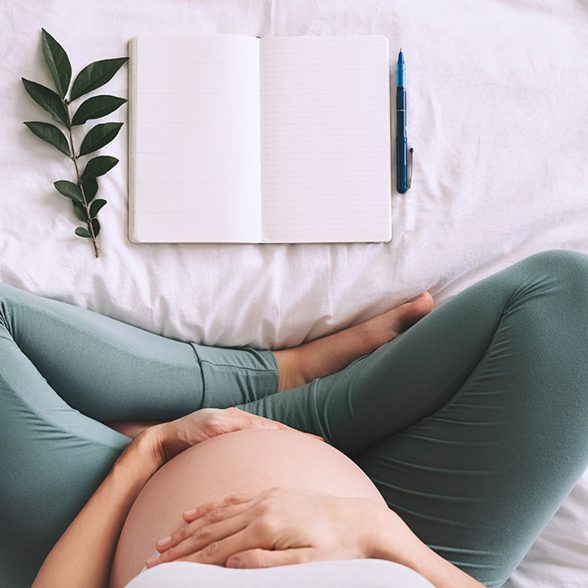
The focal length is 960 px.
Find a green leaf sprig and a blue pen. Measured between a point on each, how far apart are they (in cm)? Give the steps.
Green leaf sprig: pixel (76, 119), depth ~ 94.5 cm
Blue pen: pixel (401, 127), depth ~ 96.3 cm
Offset across the image ~ 32.3 cm
Depth offset = 96.3 - 94.5 = 1.8 cm
Total distance = sqrt(offset across the image**2 + depth offset**2) = sqrt(32.3**2 + 1.8**2) = 32.4 cm
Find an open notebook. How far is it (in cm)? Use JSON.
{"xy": [259, 139], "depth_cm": 96.1}
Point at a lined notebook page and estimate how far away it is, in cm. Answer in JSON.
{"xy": [326, 138], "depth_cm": 96.2}
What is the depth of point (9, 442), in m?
0.809
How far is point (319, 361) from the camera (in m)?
0.969
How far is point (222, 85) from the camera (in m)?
0.954
